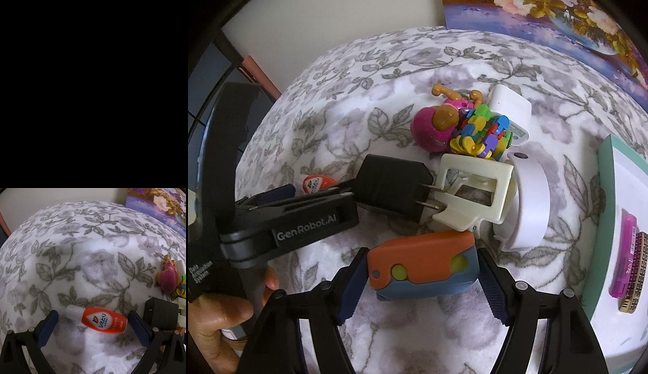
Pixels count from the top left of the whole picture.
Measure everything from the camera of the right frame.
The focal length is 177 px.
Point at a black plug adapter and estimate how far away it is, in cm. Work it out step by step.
Location: (394, 185)
Opposite edges: (384, 210), (400, 159)
Span in the image = √((400 − 384)² + (210 − 159)²) = 53 px
True span ≈ 3.6 cm
Distance = focal length × true span / span in the image = 177 × 3.6 / 53 = 12.0 cm
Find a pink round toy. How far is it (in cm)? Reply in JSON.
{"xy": [432, 129], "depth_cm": 12.1}
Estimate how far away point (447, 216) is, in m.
0.107
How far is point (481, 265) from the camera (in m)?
0.096
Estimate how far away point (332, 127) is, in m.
0.197
